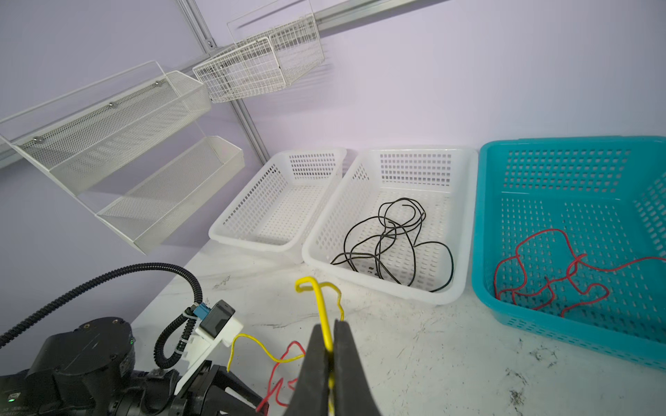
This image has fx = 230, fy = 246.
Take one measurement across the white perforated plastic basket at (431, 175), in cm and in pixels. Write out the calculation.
Actual span ≈ 26.6 cm
Edges: (323, 210), (472, 228)
Span in pixels = √((472 - 323)² + (228 - 210)²) = 150 px
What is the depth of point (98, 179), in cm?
43.9
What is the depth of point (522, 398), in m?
0.290
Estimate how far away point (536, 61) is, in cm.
38.8
